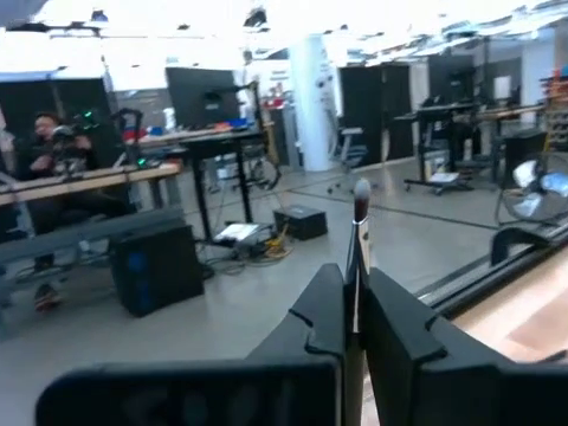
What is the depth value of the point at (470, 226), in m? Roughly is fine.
Roughly 3.00 m from the viewpoint.
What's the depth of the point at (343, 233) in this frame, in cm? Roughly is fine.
330 cm, roughly.
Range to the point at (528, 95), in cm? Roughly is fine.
It's about 498 cm away.
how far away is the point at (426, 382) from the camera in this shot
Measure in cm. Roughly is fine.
5 cm.
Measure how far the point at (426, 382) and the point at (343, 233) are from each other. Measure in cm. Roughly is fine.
Around 329 cm, point to point.
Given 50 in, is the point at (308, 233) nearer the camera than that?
Nope.
